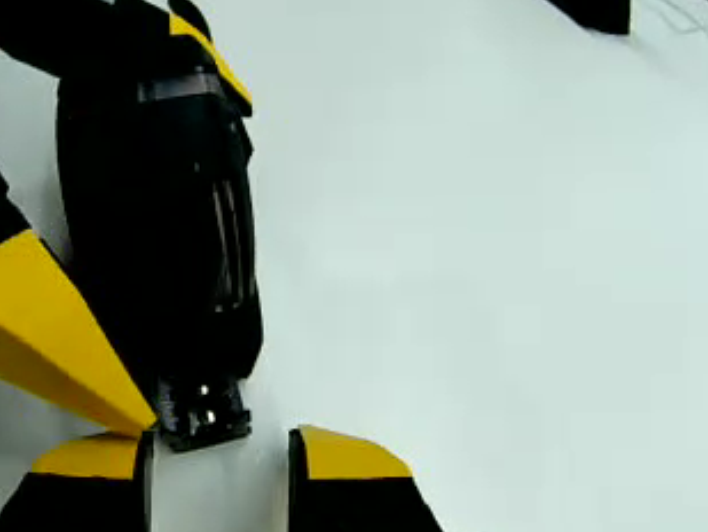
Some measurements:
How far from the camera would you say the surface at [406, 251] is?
Roughly 19.4 centimeters
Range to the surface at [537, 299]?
Roughly 18.9 centimeters
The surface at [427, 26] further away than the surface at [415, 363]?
Yes
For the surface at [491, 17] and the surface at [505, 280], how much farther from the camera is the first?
Roughly 14.1 centimeters
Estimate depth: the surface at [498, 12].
Roughly 34.1 centimeters
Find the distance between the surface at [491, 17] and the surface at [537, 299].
Roughly 24.8 centimeters
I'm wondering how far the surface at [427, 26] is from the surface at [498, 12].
Roughly 8.2 centimeters
